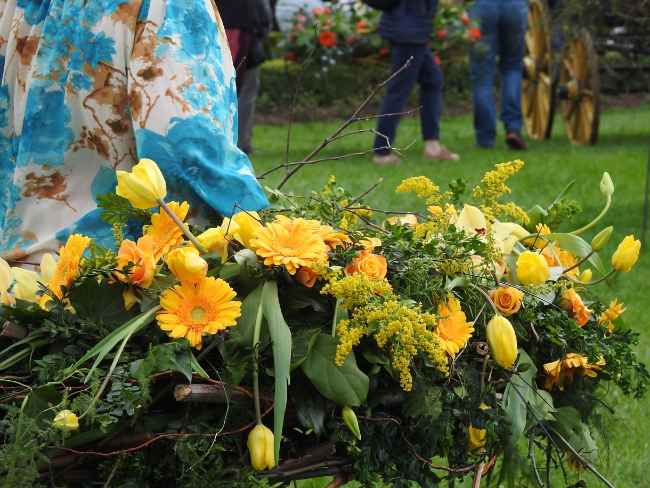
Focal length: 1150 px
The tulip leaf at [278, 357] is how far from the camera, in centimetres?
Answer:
Close to 138.3 centimetres.
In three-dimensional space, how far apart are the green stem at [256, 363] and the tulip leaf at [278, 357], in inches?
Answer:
I'd say 1.2 inches.
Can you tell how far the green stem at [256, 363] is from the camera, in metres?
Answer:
The depth is 1.389 metres.
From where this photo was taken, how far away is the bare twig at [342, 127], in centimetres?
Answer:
Close to 155.4 centimetres.
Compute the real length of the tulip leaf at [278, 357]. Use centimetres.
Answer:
It's about 22.0 centimetres long.
